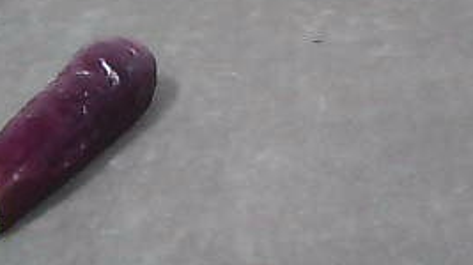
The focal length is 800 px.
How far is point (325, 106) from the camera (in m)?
0.438
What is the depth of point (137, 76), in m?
0.411
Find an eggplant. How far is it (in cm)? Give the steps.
Location: (98, 96)
Opposite edges: (7, 122), (66, 181)
Span in pixels = sqrt((66 - 7)^2 + (181 - 122)^2) = 83 px
Physical span: about 3.7 cm
Depth = focal length * physical span / span in pixels = 800 * 3.7 / 83 = 35.7 cm
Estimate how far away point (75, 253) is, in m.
0.337
